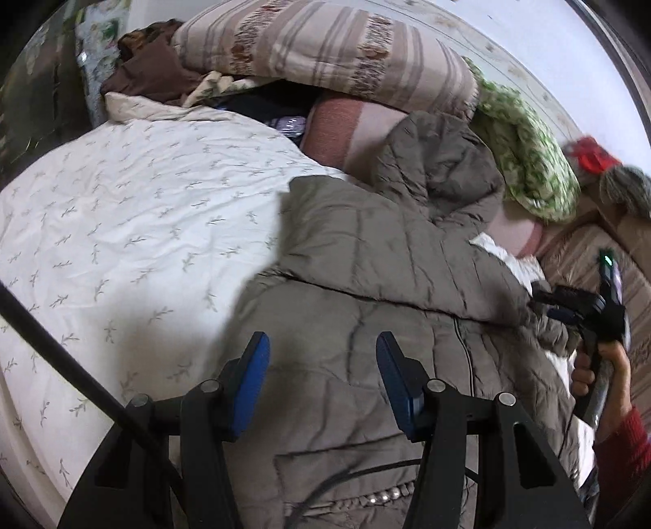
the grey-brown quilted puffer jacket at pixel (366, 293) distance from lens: 24.6 cm
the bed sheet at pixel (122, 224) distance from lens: 23.1 cm
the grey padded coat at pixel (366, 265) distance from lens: 25.0 cm
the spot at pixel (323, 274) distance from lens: 23.3 cm
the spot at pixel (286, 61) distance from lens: 39.0 cm
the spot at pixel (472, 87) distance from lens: 38.9 cm
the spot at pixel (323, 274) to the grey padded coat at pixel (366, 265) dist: 4.8 cm
